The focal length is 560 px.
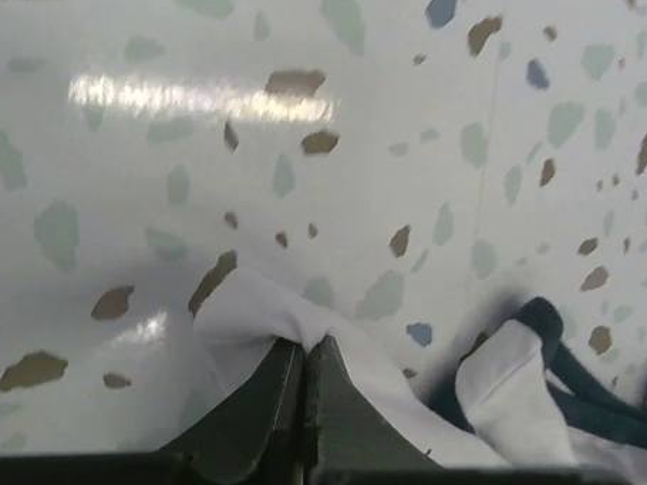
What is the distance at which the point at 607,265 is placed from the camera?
0.921ft

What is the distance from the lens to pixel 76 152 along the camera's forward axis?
0.509 ft

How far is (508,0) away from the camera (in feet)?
0.697

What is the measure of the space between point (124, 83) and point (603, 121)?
21.1 centimetres

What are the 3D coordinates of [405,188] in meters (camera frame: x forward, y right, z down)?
(0.210, 0.031, -0.020)

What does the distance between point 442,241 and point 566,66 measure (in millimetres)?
94

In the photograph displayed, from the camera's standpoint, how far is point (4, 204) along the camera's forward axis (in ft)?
0.490

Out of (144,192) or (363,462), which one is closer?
(363,462)

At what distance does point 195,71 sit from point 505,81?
0.125 metres

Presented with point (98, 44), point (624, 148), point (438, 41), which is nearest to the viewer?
point (98, 44)

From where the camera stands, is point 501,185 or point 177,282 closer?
point 177,282

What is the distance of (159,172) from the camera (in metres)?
0.166

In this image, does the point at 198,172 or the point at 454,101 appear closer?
the point at 198,172

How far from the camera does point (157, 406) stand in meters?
0.183

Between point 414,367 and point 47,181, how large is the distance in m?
0.155

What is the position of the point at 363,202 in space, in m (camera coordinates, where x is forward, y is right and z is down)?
(0.202, 0.015, -0.014)

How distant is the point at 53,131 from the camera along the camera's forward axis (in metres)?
0.151

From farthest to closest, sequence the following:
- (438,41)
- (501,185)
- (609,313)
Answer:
(609,313), (501,185), (438,41)

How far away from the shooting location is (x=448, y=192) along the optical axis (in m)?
0.220

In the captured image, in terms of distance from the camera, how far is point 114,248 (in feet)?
0.542

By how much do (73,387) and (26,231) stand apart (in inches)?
1.96

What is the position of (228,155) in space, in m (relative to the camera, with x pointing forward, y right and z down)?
(0.175, -0.030, -0.027)

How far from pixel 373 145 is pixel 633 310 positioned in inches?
7.83
